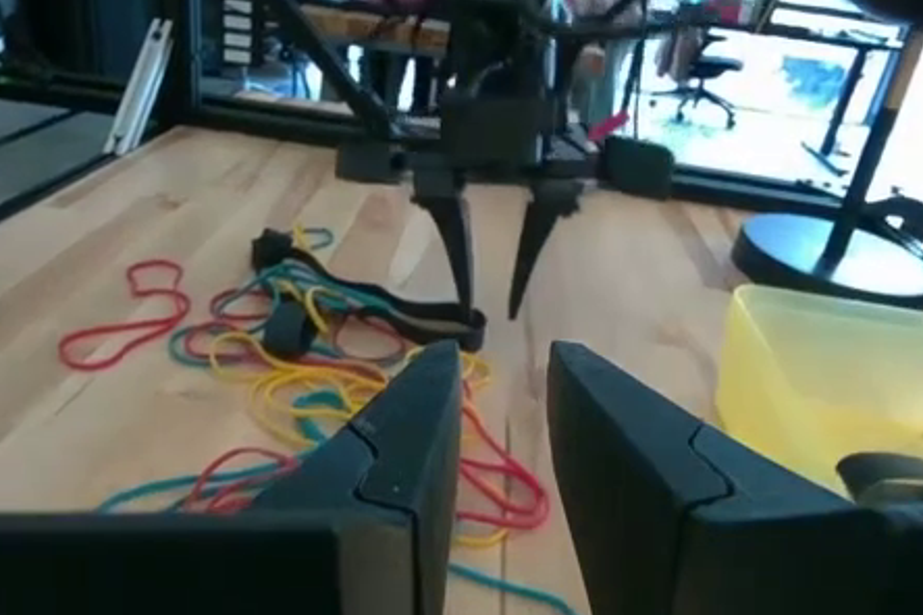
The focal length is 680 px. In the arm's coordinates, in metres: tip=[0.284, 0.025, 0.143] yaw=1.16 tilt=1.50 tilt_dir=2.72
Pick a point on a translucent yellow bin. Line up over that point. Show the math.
Translucent yellow bin: at (851, 377)
Where the gripper would land: below the image
Gap right in the image ≈ 0.237 m
Gap up in the image ≈ 0.242 m
Image right, in the arm's axes = (cos(yaw), sin(yaw)) = (cos(1.16), sin(1.16)) = (0.399, 0.917)
Image up, in the arm's axes = (-sin(yaw), cos(yaw)) = (-0.917, 0.399)
Move = gap right × image right + gap up × image up = 0.237 × (0.399, 0.917) + 0.242 × (-0.917, 0.399) = (-0.127, 0.314) m
Target = tip + move = (0.284, 0.025) + (-0.127, 0.314) = (0.157, 0.339) m
Length of the move = √((-0.127)² + 0.314²) = 0.339 m
Lined up before the move (within 0.02 m)? 0.339 ≥ 0.02, so no
